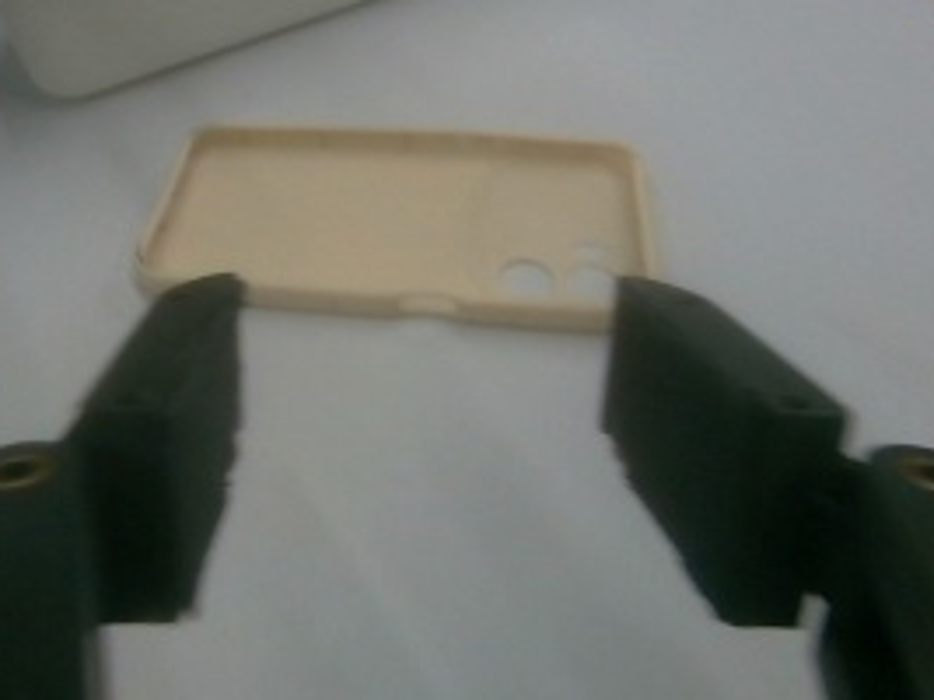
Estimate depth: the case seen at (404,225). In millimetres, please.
roughly 267 mm
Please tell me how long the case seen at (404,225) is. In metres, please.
roughly 0.170 m
